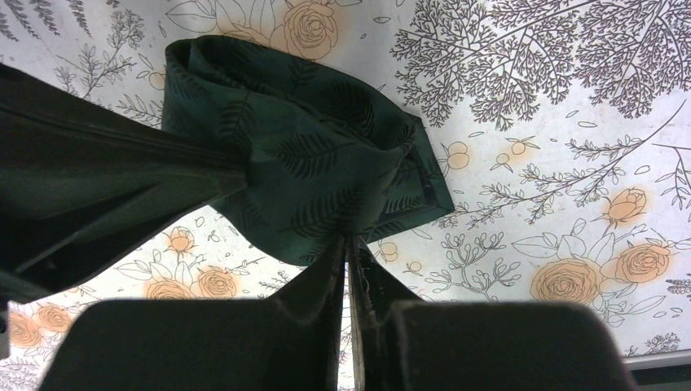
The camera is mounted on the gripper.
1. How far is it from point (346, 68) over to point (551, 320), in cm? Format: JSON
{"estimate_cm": 16}
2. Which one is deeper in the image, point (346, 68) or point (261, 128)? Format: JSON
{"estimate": "point (346, 68)"}
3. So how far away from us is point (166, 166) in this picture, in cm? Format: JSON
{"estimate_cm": 12}
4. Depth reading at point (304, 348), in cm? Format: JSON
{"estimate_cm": 5}
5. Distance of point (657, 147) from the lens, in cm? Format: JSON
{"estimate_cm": 17}
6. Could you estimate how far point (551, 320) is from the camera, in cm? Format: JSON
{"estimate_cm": 3}
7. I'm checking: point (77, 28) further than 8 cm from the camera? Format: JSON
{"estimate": true}
